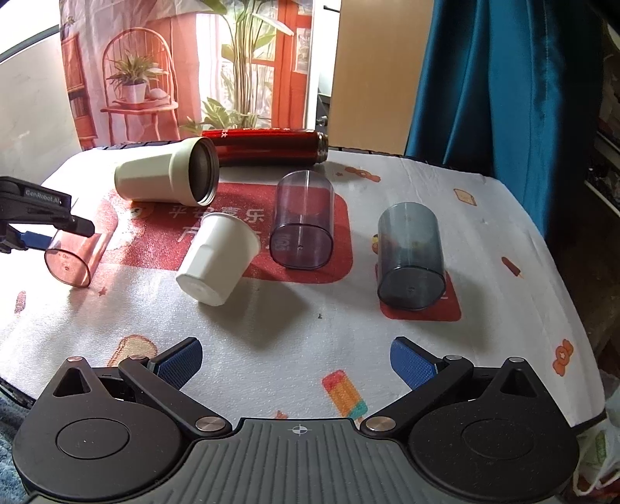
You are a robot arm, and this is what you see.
pixel x=236, y=113 observed depth = 0.83 m
lens-to-red flask distance = 0.40 m
printed cloth pixel = x=310, y=310
the cream mug at x=167, y=178 observed depth = 0.30 m
